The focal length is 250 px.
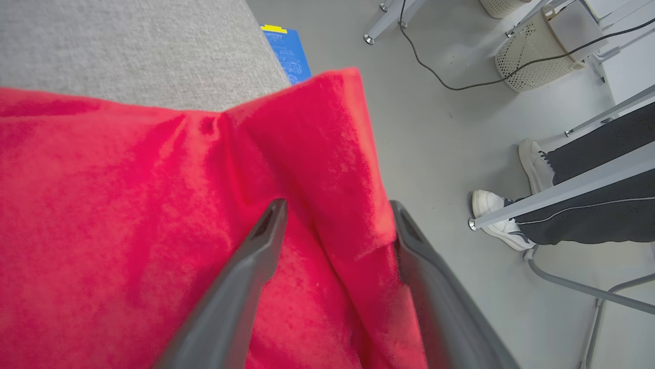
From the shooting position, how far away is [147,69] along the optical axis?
129 mm

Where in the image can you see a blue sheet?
[289,51]

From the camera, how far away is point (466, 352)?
0.054 m

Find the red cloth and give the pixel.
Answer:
(127,216)

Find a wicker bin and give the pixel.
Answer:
(537, 51)
